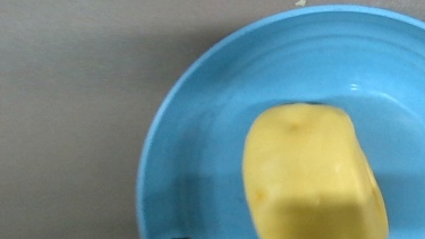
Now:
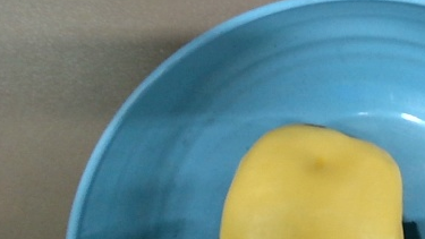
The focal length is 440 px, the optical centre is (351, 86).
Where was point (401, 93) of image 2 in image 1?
[363, 73]
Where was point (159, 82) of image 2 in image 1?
[194, 73]
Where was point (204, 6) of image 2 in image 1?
[220, 16]
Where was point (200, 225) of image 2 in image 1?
[226, 173]
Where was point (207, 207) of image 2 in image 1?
[231, 160]
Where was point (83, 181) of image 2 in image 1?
[145, 144]
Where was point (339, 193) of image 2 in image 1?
[320, 141]
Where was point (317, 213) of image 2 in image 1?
[306, 154]
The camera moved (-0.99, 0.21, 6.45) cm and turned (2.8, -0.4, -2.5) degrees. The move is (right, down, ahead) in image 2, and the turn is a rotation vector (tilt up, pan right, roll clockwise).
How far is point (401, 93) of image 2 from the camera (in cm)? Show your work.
Match in image 1: (363, 73)
Lens distortion: small
Without the rotation = (363, 73) rotated by (-2.8, 0.4, 2.5) degrees = (366, 95)
Shift in x = 366 − 401 = -35 px
Pixels from centre = 366 − 351 = 15 px
Depth = (focal length × move right − pixels from centre × move ahead) ÷ shift = (440 × (-0.99) − 15 × 6.45) ÷ (-35) = (-435.6 − 96.75) ÷ (-35) = -532.35 ÷ (-35) = 15.2 cm
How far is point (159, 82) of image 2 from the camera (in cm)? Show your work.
Match in image 1: (194, 73)
Lens distortion: small
Without the rotation = (194, 73) rotated by (-2.8, 0.4, 2.5) degrees = (198, 88)
Shift in x = 198 − 159 = 39 px
Pixels from centre = 198 − 351 = -153 px
Depth = (focal length × move right − pixels from centre × move ahead) ÷ shift = (440 × (-0.99) − (-153) × 6.45) ÷ 39 = (-435.6 − (-986.85)) ÷ 39 = 551.25 ÷ 39 = 14.1 cm
